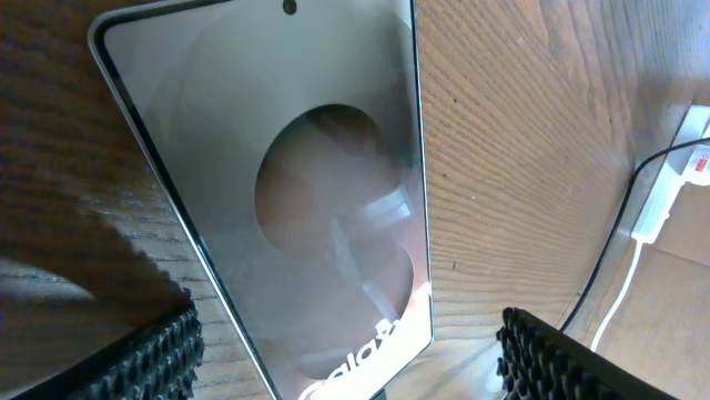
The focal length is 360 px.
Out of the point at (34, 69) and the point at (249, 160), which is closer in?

The point at (34, 69)

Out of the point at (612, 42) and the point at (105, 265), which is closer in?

The point at (105, 265)

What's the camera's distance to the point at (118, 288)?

80 mm

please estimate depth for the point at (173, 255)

86 mm

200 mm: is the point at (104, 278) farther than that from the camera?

No

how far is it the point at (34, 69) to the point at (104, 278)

43 mm

